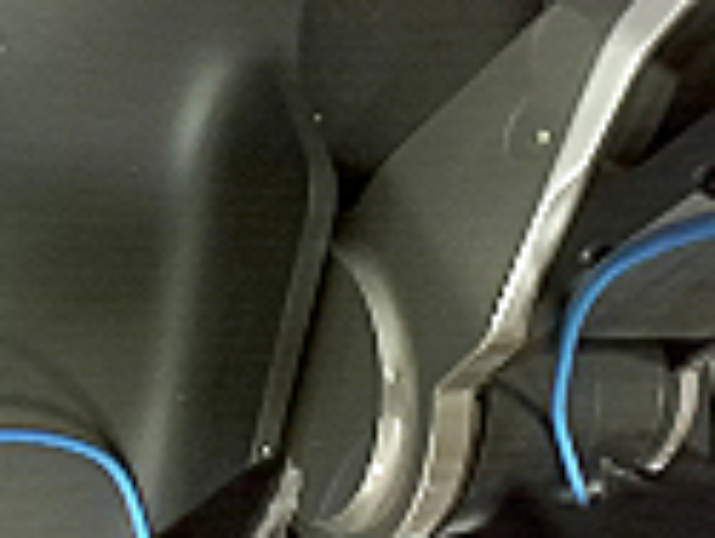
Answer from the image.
**Question:** Q: distance between point [557, 403] and point [48, 455]? Give it in m.
**Answer:** 0.171 m.

**Question:** how far away is point [592, 266] from point [351, 437]
Give it in m.
**Answer:** 0.088 m.

**Question:** Estimate the camera's range to point [557, 403]. Give it in m.
**Answer:** 0.165 m.

**Question:** How long would a straight line from point [208, 443] to point [117, 334] be? Give it in m.
**Answer:** 0.052 m.

**Question:** Could you estimate how far point [48, 455] is from the camera? Give it in m.
**Answer:** 0.171 m.

**Question:** Find the depth of point [180, 220]. Give it in m.
**Answer:** 0.186 m.

**Question:** between point [592, 266] and point [208, 443] which is further from camera
**Answer:** Point [208, 443].

